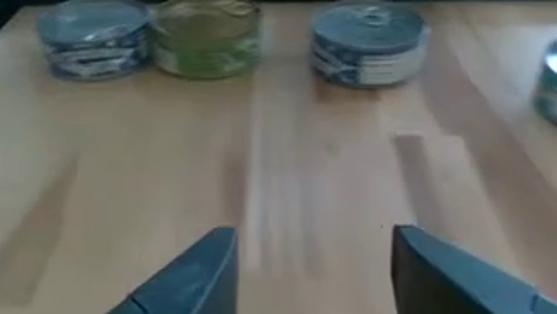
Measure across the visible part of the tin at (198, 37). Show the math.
Physical size ≈ 7.6 cm
Edges: (154, 37), (259, 37)
Size in the image = 259 − 154 = 105 px
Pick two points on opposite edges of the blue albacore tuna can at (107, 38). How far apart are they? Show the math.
Physical size ≈ 7.4 cm
Edges: (42, 38), (147, 38)
Size in the image = 147 − 42 = 105 px
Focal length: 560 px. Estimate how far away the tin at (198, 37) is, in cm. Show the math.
Distance = focal length × physical size ÷ size in the image = 560 × 7.6 ÷ 105 = 40.5 cm
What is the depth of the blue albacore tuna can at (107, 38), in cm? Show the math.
Distance = focal length × physical size ÷ size in the image = 560 × 7.4 ÷ 105 = 39.5 cm
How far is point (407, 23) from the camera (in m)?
0.413
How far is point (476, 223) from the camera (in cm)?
29.0
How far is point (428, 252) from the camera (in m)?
0.091
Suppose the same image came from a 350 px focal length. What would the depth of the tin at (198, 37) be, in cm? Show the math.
Distance = focal length × physical size ÷ size in the image = 350 × 7.6 ÷ 105 = 25.3 cm
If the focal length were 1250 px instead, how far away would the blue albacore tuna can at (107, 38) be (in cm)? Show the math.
Distance = focal length × physical size ÷ size in the image = 1250 × 7.4 ÷ 105 = 88.1 cm
